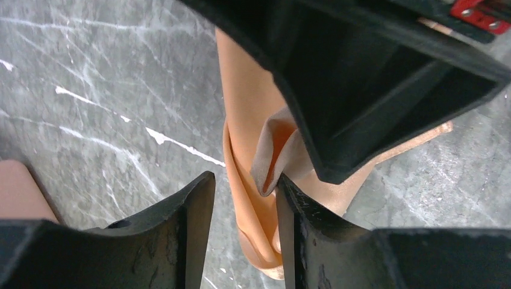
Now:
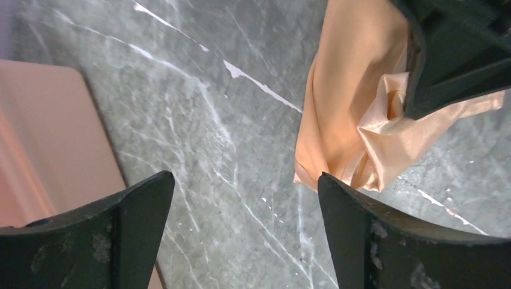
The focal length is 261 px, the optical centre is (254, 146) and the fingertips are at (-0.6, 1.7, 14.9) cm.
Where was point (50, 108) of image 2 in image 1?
out of view
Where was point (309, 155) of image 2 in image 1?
[248, 221]
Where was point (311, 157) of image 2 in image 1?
[249, 223]
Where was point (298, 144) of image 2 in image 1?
[236, 206]
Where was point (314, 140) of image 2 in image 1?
[245, 202]
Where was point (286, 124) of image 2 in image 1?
[223, 185]
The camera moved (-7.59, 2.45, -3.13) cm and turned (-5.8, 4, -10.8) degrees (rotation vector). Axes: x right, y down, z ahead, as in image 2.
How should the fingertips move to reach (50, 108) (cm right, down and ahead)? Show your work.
In image 1: out of view, so can't triangulate
Estimated depth ≈ 25.7 cm
Right of the camera ≈ -20.4 cm
Down from the camera ≈ -3.7 cm
Offset = (right, down, depth) - fingertips = (-20.4, -3.7, 25.7) - (-0.6, 1.7, 14.9) = (-19.8, -5.4, 10.8) cm
Would the fingertips close on that exact spot? no
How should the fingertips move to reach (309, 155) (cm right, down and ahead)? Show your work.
In image 1: (248, 221)
Lens distortion: small
With the camera's turn undone = (248, 221) rotated by (5.8, -4, 10.8) degrees = (219, 190)
Shift in x = 219 - 309 = -90 px
Pixels from centre = 219 - 254 = -35 px
Depth = (focal length · move right - pixels from centre · move ahead) / shift = (261 · (-7.59) - (-35) · (-3.13)) / (-90) = (-1980.99 - 109.55) / (-90) = -2090.54 / (-90) = 23.2 cm
Right of the camera = (x - centre x) · depth / focal length = (309 - 254) · 23.2 / 261 = 4.9 cm
Down from the camera = (y - centre y) · depth / focal length = (155 - 146) · 23.2 / 261 = 0.8 cm
Offset = (right, down, depth) - fingertips = (4.9, 0.8, 23.2) - (-0.6, 1.7, 14.9) = (5.5, -0.9, 8.3) cm
Would the fingertips close on that exact spot? no
